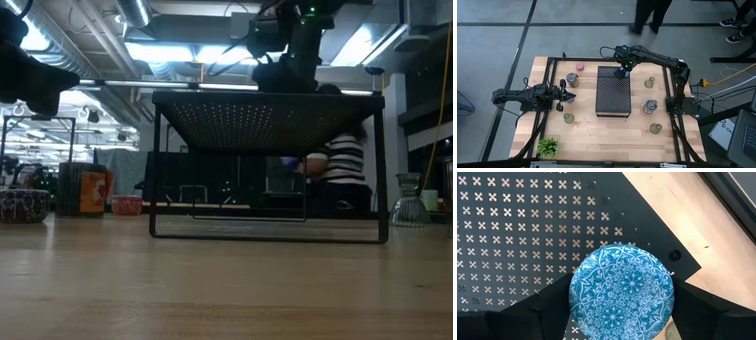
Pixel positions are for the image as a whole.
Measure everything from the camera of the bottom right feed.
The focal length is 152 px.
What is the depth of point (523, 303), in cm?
6.3
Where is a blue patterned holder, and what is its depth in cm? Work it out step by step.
Position in the image: (621, 290)
Endpoints: (569, 291), (674, 291)
Size in the image = 674 - 569 = 105 px
Actual size ≈ 5.9 cm
Depth = focal length · actual size / size in the image = 152 · 5.9 / 105 = 8.5 cm
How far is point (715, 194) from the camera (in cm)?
23.5
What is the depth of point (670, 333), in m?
0.284
